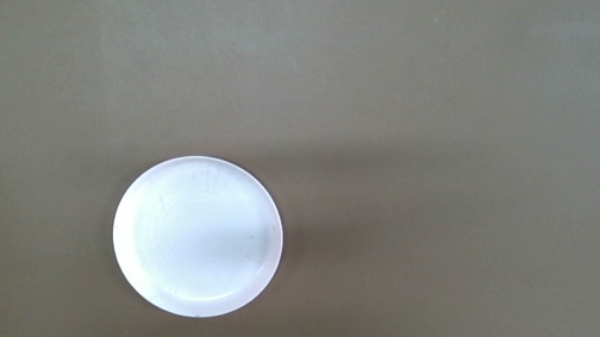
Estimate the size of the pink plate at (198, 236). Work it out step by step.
Actual span ~ 18.5 cm
Edge pixels: (113, 236), (282, 236)
Apparent span = 282 - 113 = 169 px
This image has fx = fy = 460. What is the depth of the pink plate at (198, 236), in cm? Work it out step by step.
Distance from the camera = focal length * actual span / apparent span = 460 * 18.5 / 169 = 50.4 cm
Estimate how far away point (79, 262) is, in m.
0.527
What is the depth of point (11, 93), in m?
0.482
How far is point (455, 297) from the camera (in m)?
0.548
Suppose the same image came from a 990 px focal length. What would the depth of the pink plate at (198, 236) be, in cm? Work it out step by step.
Distance from the camera = focal length * actual span / apparent span = 990 * 18.5 / 169 = 108.4 cm
